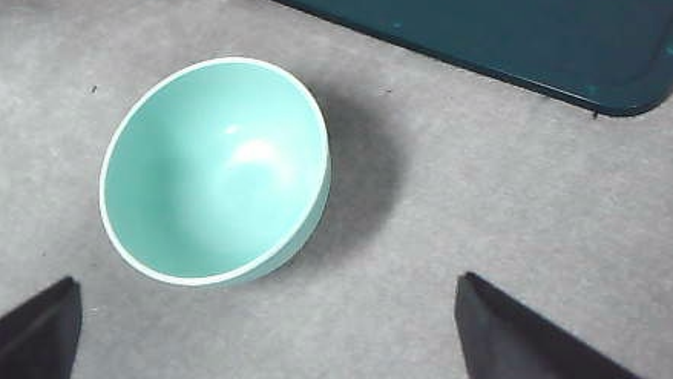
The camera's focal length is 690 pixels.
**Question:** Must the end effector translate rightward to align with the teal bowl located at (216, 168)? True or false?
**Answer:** False

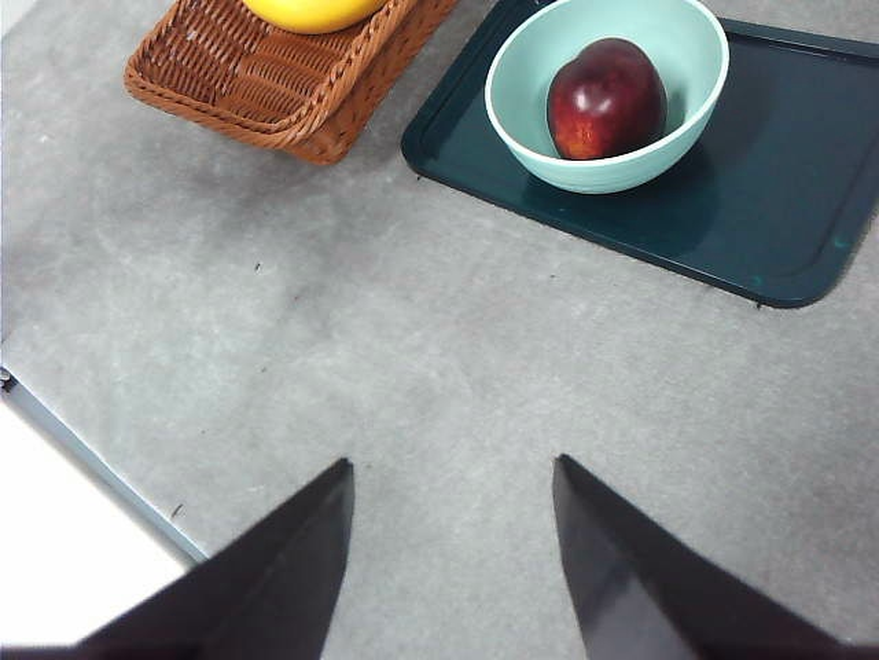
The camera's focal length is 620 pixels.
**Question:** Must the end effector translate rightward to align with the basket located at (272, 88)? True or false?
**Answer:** False

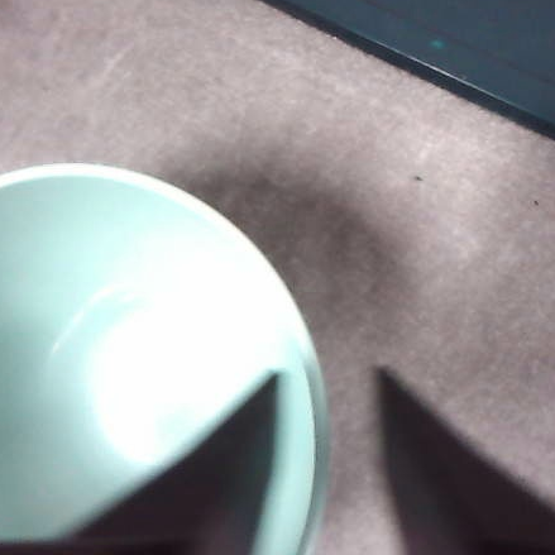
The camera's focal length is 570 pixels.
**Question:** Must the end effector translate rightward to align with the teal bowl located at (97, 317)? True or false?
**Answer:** False

